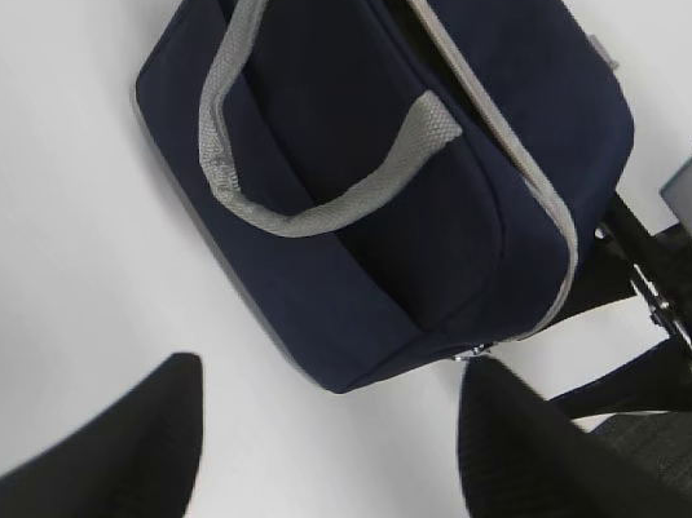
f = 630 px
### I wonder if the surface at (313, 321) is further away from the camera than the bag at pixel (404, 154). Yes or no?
yes

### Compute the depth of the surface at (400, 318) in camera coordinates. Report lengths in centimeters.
Roughly 31 centimeters.

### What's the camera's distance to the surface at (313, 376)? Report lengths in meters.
The camera is 0.39 meters from the surface at (313, 376).

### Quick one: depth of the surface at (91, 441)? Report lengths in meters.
The surface at (91, 441) sits about 0.08 meters away.

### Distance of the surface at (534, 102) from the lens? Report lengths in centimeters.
29 centimeters or so.

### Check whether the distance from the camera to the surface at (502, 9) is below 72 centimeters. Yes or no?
yes

